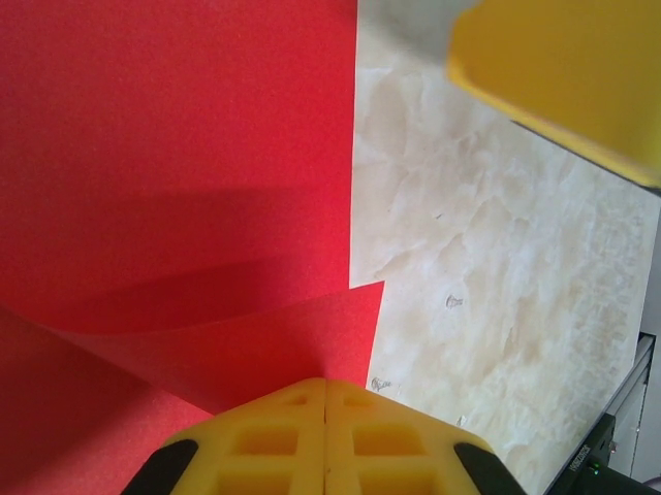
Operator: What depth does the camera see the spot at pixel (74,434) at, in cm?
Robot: Approximately 8.5 centimeters.
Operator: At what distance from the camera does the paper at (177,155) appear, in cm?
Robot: Approximately 9.1 centimeters.
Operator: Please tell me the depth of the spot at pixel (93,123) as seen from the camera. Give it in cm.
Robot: Approximately 7.9 centimeters.
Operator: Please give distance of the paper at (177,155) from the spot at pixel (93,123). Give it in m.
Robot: Approximately 0.018 meters.
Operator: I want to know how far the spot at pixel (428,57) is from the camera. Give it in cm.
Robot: Approximately 14.3 centimeters.
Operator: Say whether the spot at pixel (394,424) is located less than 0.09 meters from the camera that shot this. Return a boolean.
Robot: True
